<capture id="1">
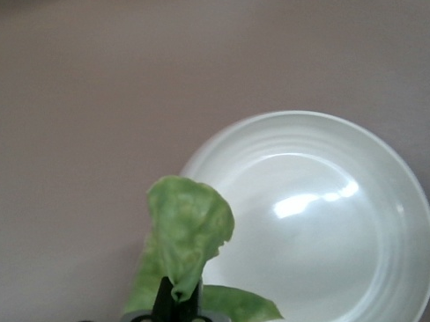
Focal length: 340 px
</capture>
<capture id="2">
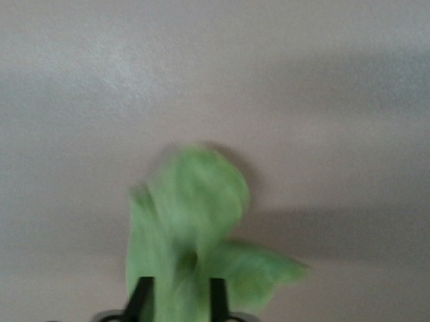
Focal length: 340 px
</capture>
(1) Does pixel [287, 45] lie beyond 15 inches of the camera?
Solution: no
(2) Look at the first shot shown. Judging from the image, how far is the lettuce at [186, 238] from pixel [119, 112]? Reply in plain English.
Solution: I'd say 7.9 inches.
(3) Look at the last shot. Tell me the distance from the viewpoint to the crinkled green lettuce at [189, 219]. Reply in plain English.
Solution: Looks like 8.0 inches.
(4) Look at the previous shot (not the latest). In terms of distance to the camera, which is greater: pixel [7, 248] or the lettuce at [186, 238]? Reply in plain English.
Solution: Pixel [7, 248], it's more distant.
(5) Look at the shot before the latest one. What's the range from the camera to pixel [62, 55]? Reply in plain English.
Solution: I'd say 12.6 inches.
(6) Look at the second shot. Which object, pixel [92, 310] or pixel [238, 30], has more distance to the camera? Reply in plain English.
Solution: pixel [92, 310]
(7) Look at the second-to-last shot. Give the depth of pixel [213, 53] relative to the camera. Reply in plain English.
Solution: The camera is 12.6 inches from pixel [213, 53].
